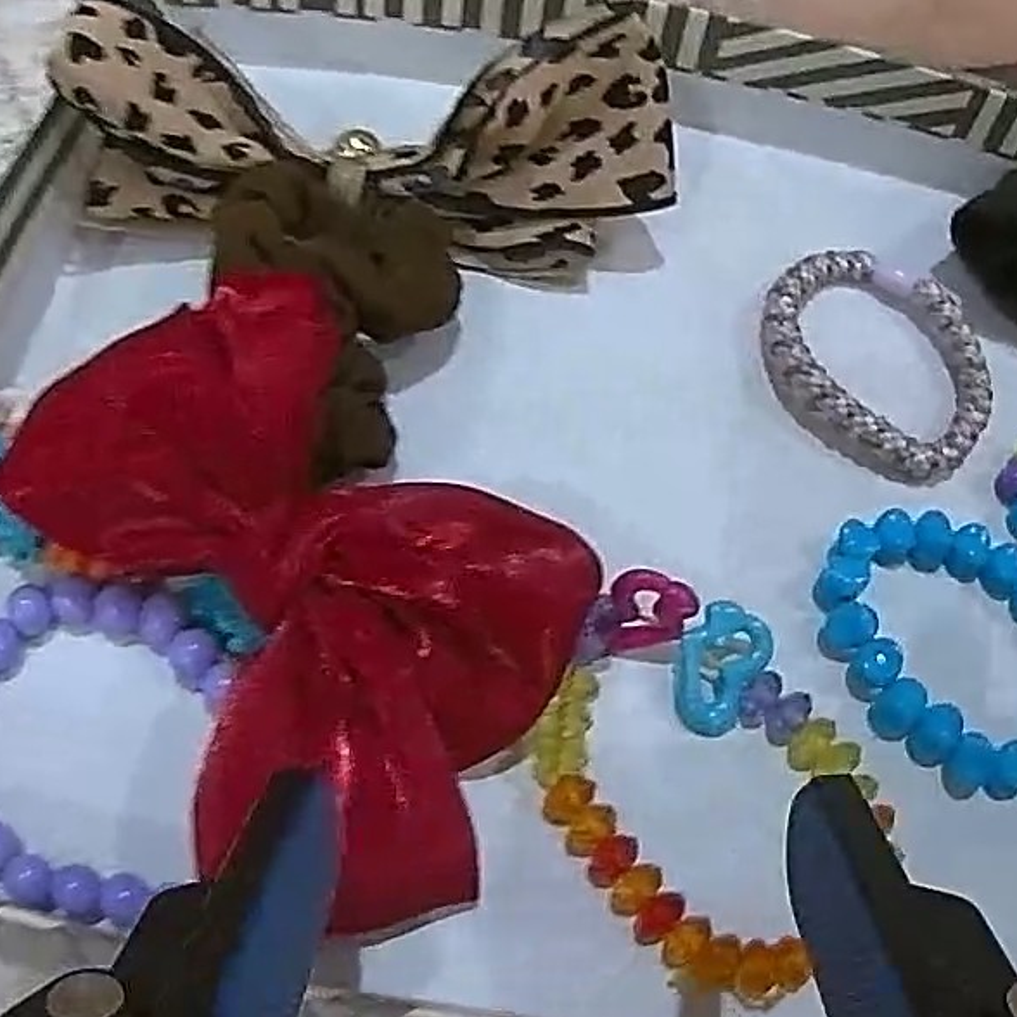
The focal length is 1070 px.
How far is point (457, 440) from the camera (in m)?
0.216
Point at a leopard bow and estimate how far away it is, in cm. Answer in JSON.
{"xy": [556, 146], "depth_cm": 22.7}
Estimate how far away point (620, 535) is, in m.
0.210
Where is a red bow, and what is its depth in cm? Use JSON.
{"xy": [421, 613], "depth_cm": 17.1}
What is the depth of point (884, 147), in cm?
26.4
